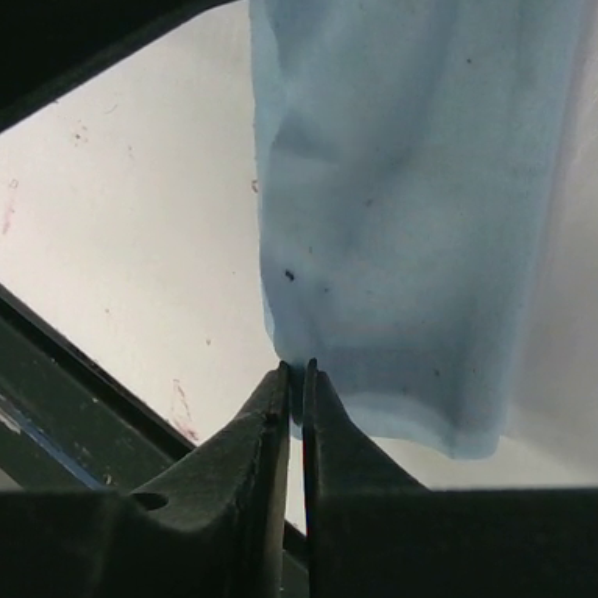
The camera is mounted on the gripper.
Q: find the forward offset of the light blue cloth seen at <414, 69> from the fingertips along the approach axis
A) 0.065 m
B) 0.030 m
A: B
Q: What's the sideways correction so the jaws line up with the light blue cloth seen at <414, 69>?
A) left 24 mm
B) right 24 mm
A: B
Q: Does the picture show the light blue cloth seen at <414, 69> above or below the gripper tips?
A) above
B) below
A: A
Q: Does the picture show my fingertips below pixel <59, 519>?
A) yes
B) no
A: B
